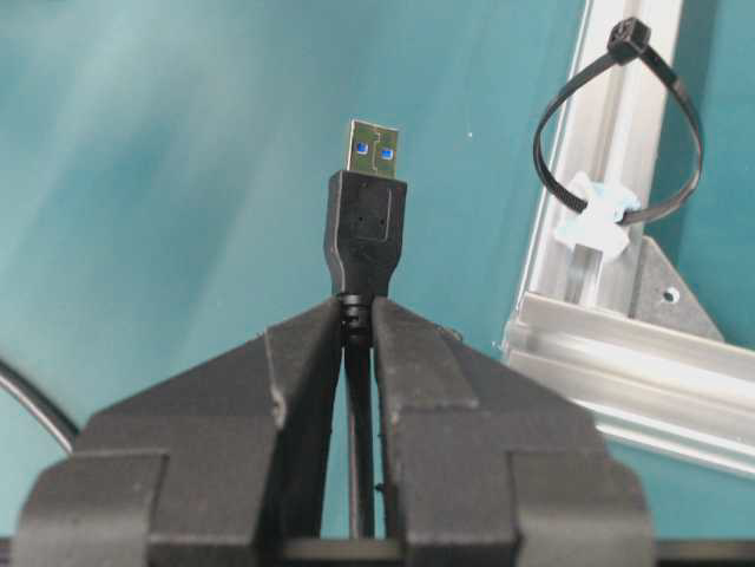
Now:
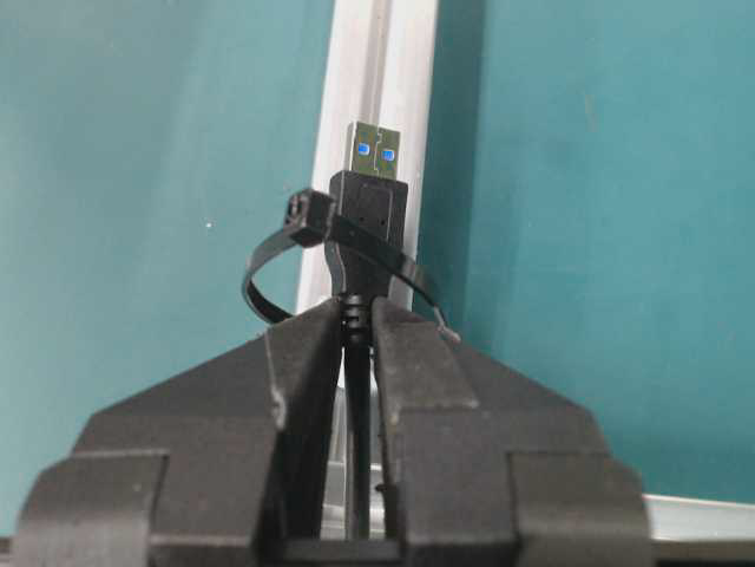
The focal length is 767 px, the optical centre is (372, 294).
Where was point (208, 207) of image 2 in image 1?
[473, 122]
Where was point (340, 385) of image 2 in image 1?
moved
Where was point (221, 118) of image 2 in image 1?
[490, 56]
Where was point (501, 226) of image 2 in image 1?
[725, 166]
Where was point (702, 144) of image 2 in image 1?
out of view
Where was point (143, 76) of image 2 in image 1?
[430, 19]
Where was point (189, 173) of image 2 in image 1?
[460, 94]
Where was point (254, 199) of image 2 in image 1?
[512, 119]
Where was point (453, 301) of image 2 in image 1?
[676, 221]
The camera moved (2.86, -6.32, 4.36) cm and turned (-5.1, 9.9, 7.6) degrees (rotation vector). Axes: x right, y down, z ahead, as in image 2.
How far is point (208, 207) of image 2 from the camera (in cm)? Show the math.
Match in image 1: (473, 122)
Lens distortion: small
With the camera's turn undone = (473, 122) rotated by (5.1, -9.9, -7.6) degrees = (312, 46)
Disparity in y = 46 - 207 = -161 px
Pixels from centre = 46 - 294 = -248 px
Depth = (focal length * move down - pixels from centre * move ahead) / disparity = (767 * (-6.32) - (-248) * 4.36) / (-161) = (-4847.44 - (-1081.28)) / (-161) = -3766.16 / (-161) = 23.4 cm
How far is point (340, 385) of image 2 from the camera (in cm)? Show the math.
Match in image 1: it moved, so can't triangulate
Depth by eye ~ 14.6 cm
